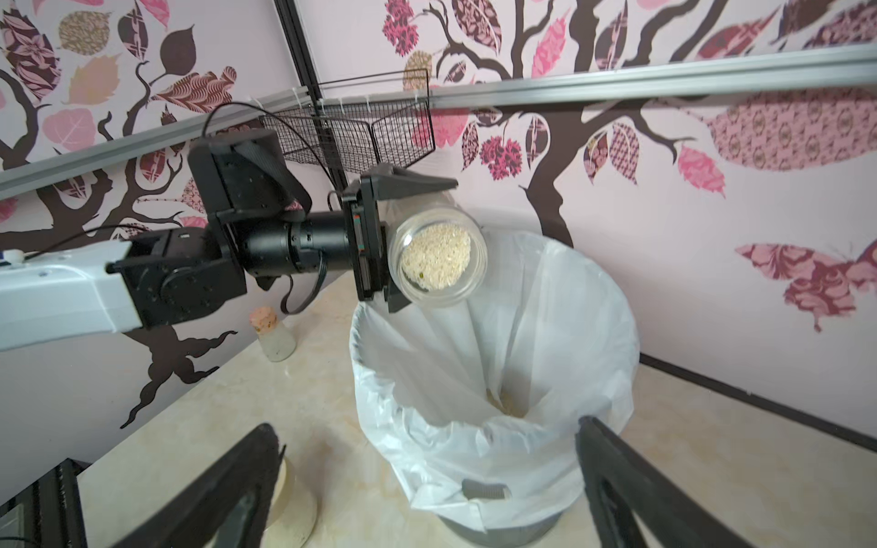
Q: Would it be correct to say the corked bottle near x=275, y=337 sits farther from the lens than the off-white rice?
A: Yes.
Q: If this photo were mirrored top-to-bottom, would the off-white rice appear on the left or right of the corked bottle near x=275, y=337?
A: Right.
Q: If the off-white rice is tapped gently on its right side as the camera sees it, so it shifts a bit, are the corked bottle near x=275, y=337 and the off-white rice further apart or closer together afterwards?
A: Closer together.
Q: Leaving out the nearer of the off-white rice and the corked bottle near x=275, y=337 to the camera, is the corked bottle near x=275, y=337 the one left?
A: Yes.
